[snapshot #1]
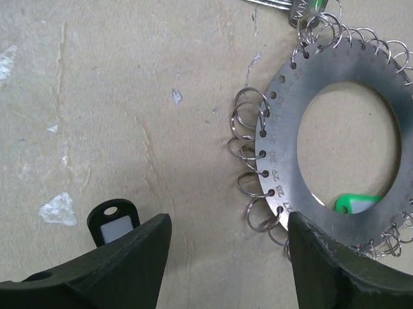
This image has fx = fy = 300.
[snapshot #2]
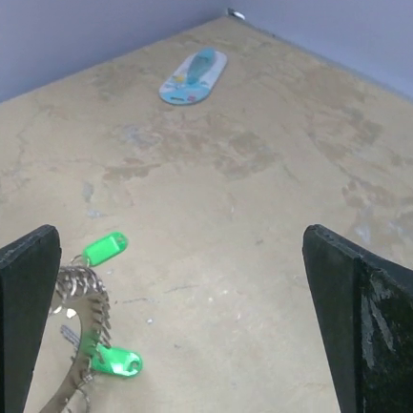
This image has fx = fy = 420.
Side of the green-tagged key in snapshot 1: right.
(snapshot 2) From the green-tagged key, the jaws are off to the right as seen in the photo.
